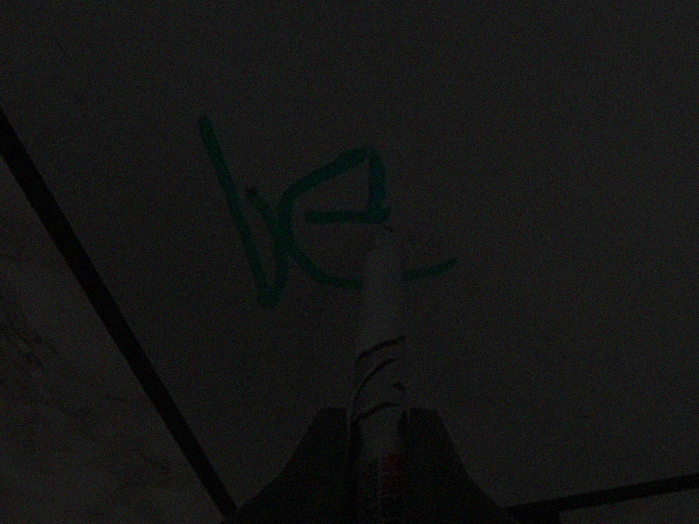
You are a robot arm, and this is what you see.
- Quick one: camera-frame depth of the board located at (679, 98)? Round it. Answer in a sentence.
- The depth at the board located at (679, 98) is 17 cm.
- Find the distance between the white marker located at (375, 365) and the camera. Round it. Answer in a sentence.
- The distance from the camera to the white marker located at (375, 365) is 15 cm.
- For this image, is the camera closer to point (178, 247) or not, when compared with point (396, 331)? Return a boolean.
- false
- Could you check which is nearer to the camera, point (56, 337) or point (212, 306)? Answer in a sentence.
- In this photo, of point (56, 337) and point (212, 306), the one closer to the camera is point (212, 306).
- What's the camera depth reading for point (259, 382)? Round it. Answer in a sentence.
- Along the camera's viewing axis, point (259, 382) is 22 cm out.
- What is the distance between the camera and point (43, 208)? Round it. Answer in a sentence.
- In this image, the depth of point (43, 208) is roughly 20 cm.
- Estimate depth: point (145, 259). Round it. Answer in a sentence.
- Point (145, 259) has a depth from the camera of 20 cm.
